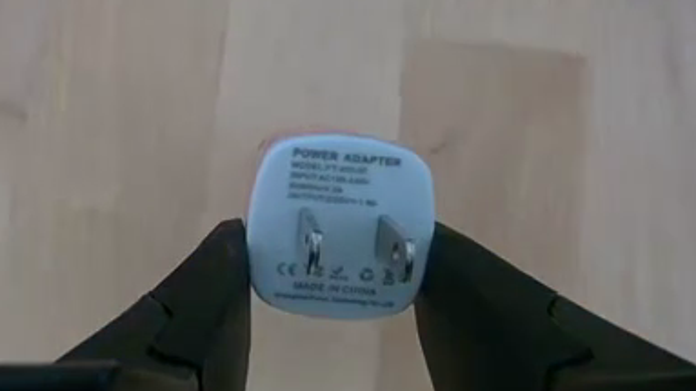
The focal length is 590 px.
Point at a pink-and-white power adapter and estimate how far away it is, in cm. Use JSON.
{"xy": [340, 224], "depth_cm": 9.6}
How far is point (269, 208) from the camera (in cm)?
9.6
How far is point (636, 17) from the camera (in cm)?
15.3
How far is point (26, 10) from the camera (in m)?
0.15
